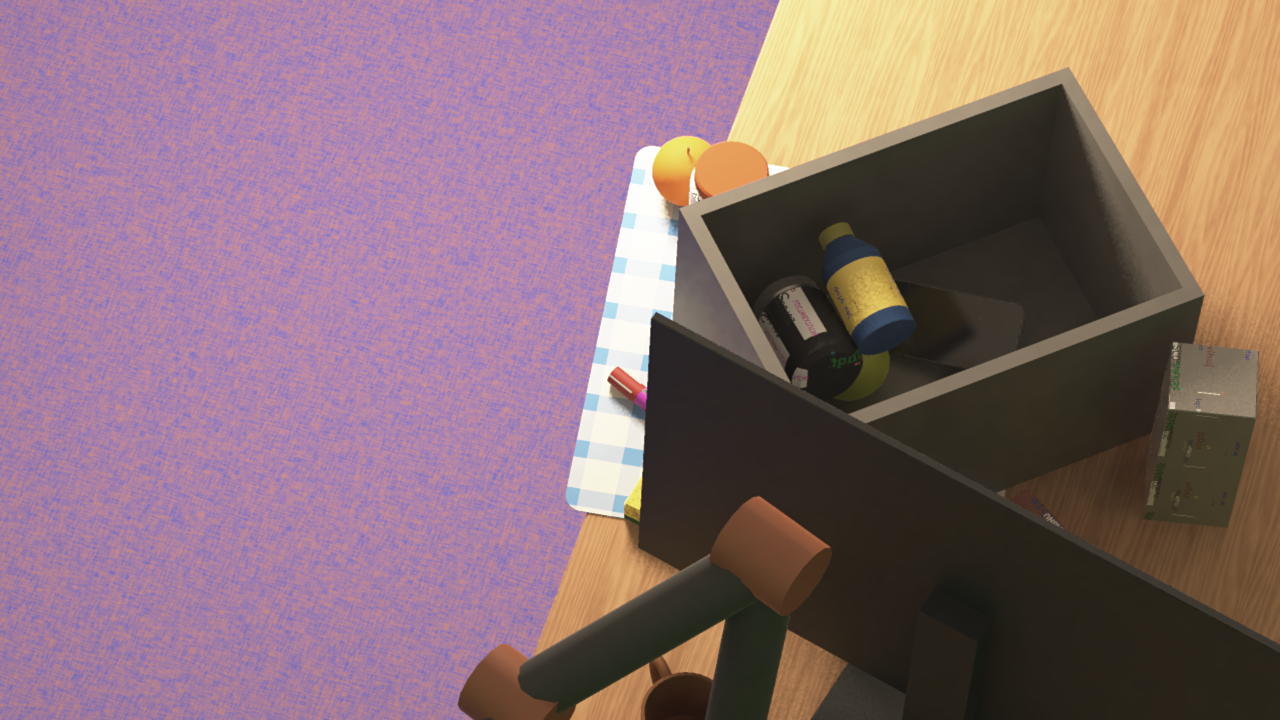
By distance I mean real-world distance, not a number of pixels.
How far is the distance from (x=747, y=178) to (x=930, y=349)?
0.748ft

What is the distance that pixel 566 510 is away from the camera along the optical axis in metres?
5.373

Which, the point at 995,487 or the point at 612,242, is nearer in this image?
the point at 995,487

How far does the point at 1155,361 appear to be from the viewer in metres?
4.375

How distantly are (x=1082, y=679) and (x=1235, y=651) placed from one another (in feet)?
0.667

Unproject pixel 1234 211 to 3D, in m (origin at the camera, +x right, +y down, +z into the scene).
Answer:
(0.550, -0.137, 4.620)

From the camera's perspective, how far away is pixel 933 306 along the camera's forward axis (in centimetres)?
450.4

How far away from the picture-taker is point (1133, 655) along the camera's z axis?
3.992 meters

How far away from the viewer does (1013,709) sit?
4175 mm

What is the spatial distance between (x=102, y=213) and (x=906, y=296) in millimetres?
1341

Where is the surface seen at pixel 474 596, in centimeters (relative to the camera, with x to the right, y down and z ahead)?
(-17.6, 25.2, 531.5)

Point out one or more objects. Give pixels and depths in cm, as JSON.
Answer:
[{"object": "bottle", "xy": [864, 291], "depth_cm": 437.2}, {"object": "mug", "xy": [675, 694], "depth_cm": 429.3}]

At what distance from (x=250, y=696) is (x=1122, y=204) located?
1296mm

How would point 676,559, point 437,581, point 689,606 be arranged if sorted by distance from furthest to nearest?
point 437,581 → point 676,559 → point 689,606

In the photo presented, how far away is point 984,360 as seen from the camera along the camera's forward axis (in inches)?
176.73

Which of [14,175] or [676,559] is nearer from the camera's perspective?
[676,559]

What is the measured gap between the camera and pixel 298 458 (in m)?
5.397

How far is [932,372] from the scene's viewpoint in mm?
4515
